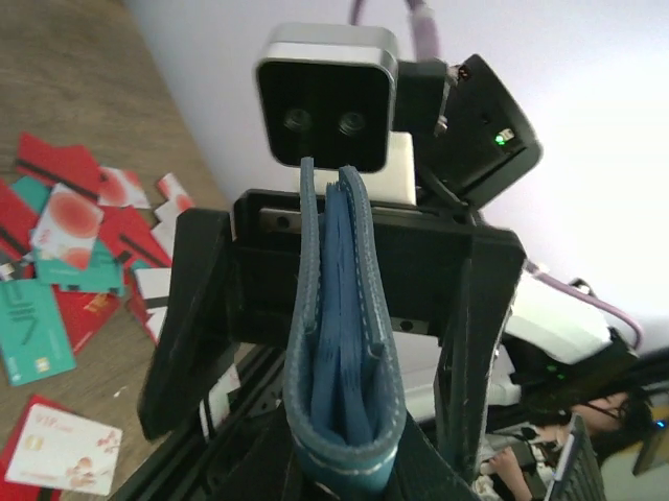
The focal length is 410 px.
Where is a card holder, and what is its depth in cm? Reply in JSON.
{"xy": [342, 383], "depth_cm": 5.4}
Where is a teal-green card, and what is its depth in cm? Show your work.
Pixel: (33, 336)
Edge pixels: (17, 280), (43, 376)
Span in pixels = sqrt((43 - 17)^2 + (376 - 280)^2) = 99 px
Real span ≈ 8.5 cm
Distance from the camera = focal length * real span / span in pixels = 410 * 8.5 / 99 = 35.2 cm
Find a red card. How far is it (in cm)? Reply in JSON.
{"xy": [70, 166], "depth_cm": 44.7}
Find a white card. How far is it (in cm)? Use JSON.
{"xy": [66, 451], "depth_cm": 32.5}
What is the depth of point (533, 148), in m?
0.215
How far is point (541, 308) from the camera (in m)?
0.340
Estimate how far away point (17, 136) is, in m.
0.403
